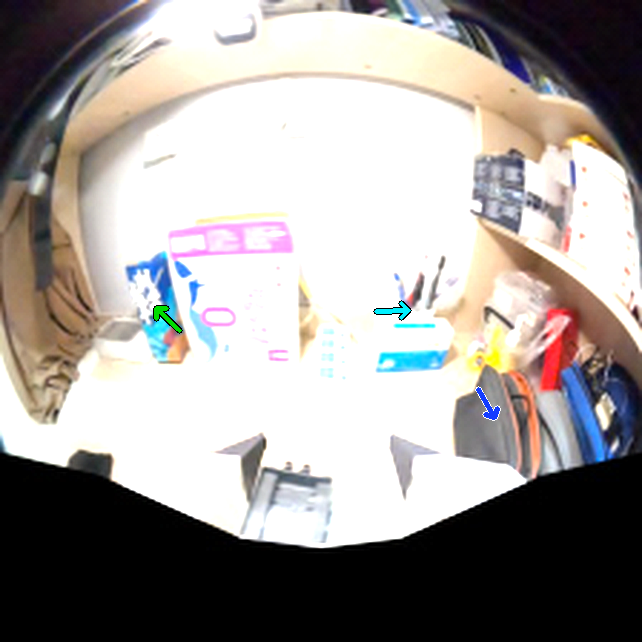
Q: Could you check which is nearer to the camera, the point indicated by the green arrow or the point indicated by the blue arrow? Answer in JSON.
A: {"value": "point indicated by the blue arrow"}
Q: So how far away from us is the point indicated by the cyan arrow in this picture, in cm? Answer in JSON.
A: {"value_cm": 46.1}
